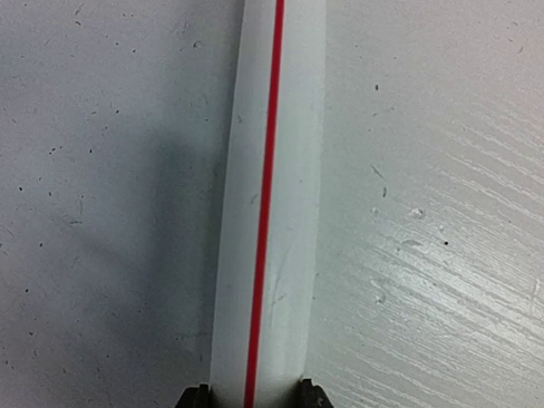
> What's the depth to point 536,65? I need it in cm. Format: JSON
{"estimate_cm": 10.7}
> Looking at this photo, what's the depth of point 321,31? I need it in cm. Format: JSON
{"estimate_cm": 11.8}
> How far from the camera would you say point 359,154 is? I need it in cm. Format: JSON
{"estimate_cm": 11.2}
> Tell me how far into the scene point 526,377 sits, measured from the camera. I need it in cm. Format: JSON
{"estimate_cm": 9.5}
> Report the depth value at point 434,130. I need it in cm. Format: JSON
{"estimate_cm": 10.9}
